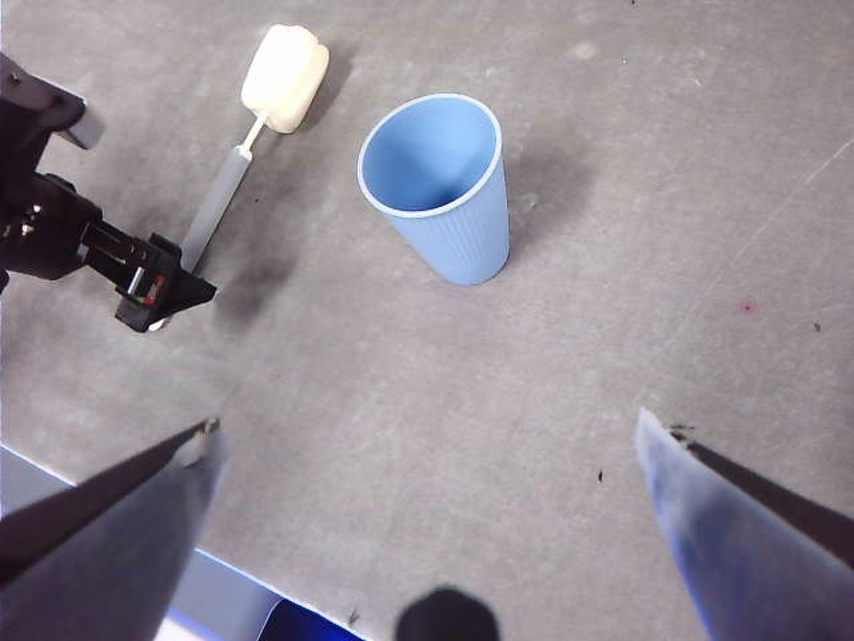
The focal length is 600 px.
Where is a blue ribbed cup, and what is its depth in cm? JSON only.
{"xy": [431, 170], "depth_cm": 37.6}
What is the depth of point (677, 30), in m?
0.450
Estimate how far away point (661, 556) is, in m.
0.317
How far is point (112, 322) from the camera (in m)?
0.481
